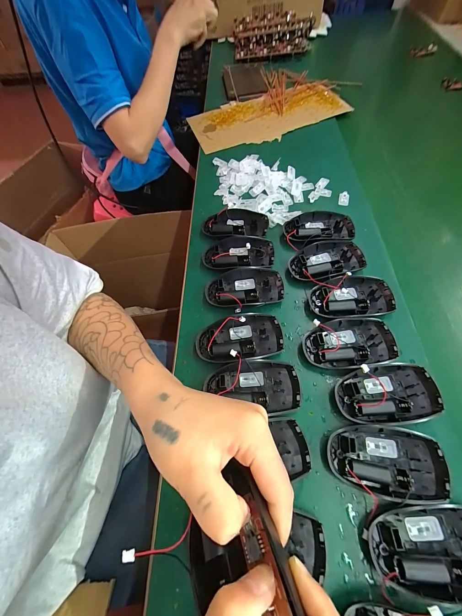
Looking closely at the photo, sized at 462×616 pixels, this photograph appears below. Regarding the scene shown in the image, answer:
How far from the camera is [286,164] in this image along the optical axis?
0.500 m

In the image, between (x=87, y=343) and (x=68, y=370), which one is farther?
(x=87, y=343)

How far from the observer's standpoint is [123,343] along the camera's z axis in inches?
9.67

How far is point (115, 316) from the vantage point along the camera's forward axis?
0.934ft

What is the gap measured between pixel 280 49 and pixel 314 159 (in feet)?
1.652

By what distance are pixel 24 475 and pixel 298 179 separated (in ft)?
1.749

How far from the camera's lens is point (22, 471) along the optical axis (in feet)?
0.643

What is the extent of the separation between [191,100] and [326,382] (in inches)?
43.75

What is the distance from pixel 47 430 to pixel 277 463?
17.9cm

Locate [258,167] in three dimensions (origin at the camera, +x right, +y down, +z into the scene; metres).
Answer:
(0.053, -0.272, 0.493)

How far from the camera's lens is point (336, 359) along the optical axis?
28.9 centimetres

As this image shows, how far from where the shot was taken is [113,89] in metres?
0.469

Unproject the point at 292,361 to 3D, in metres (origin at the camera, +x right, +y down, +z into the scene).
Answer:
(0.073, 0.064, 0.304)

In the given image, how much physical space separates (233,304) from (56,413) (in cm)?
21.4

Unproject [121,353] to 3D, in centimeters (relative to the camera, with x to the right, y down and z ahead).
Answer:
(-9.9, 4.2, 23.1)

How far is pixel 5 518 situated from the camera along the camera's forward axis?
0.613ft

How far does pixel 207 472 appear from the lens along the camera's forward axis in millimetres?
145

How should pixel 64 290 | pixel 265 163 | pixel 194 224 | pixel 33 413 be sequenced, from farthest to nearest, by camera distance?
pixel 265 163, pixel 194 224, pixel 64 290, pixel 33 413

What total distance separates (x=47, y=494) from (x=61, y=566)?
138 mm

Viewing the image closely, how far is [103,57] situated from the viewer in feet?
1.479

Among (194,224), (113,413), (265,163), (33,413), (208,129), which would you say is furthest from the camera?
(208,129)

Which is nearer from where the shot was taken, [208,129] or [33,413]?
[33,413]

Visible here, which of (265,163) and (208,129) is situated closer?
(265,163)
